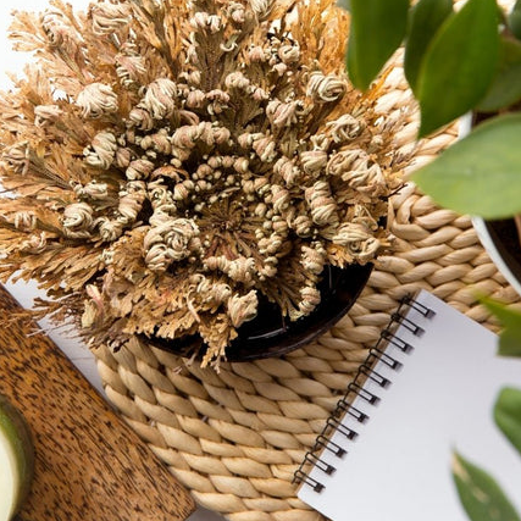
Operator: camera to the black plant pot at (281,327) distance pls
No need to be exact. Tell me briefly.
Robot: I'd estimate 70 centimetres.
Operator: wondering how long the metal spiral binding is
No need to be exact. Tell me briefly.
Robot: Probably 11 centimetres.
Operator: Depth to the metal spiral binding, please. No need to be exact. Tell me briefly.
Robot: I'd say 76 centimetres.
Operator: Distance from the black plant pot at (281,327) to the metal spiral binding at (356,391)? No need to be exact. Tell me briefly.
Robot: Approximately 8 centimetres.
